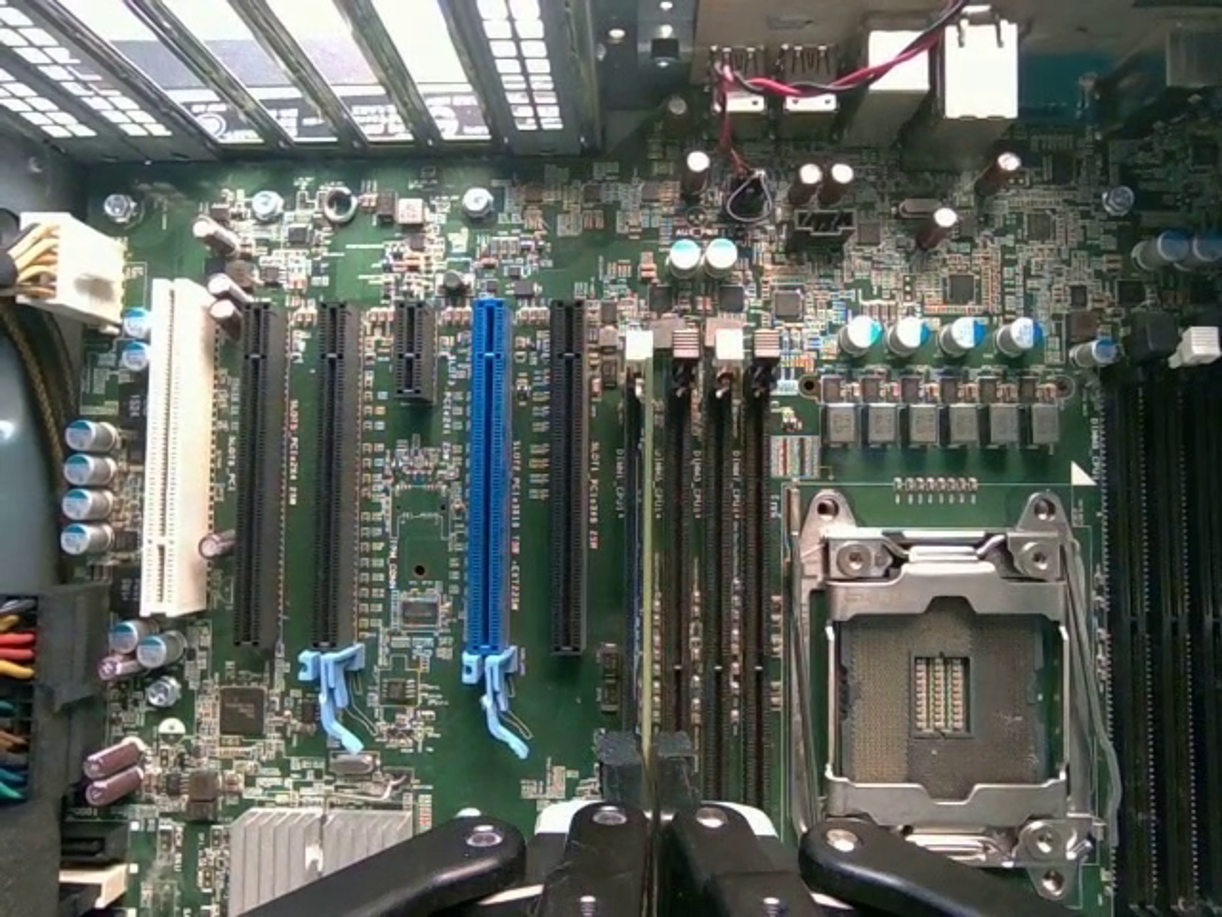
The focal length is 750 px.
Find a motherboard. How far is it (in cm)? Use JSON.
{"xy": [417, 575], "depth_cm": 20.0}
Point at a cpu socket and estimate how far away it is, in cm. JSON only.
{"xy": [946, 669], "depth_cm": 19.2}
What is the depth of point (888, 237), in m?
0.201
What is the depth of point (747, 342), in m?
0.200
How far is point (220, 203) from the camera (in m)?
0.208
